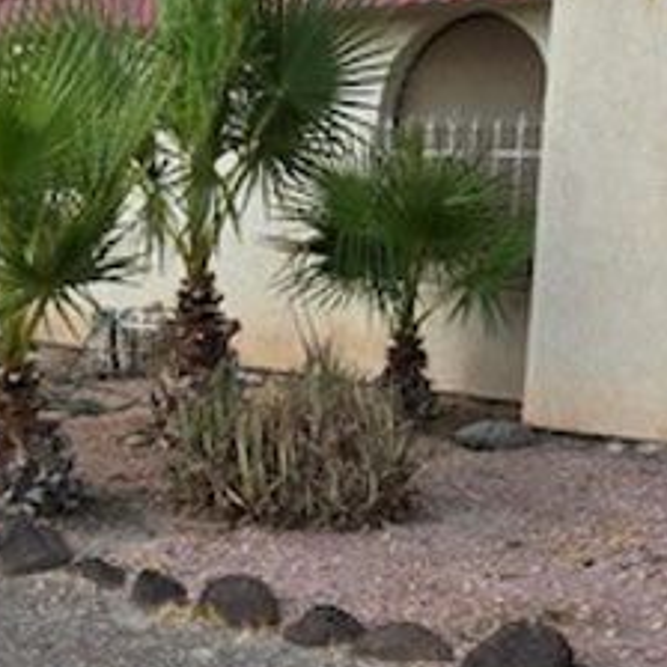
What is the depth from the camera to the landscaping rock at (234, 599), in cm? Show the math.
Edge pixels: (196, 602), (280, 602)
Physical size across the line of sight: about 32.0 cm
Apparent size = 280 - 196 = 84 px
Focal length: about 1680 px
Depth = focal length * physical size / apparent size = 1680 * 32.0 / 84 = 640.0 cm
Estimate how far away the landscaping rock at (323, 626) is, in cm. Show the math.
Edge pixels: (282, 630), (363, 630)
Physical size across the line of sight: about 29.7 cm
Apparent size = 363 - 282 = 81 px
Depth = focal length * physical size / apparent size = 1680 * 29.7 / 81 = 616.0 cm
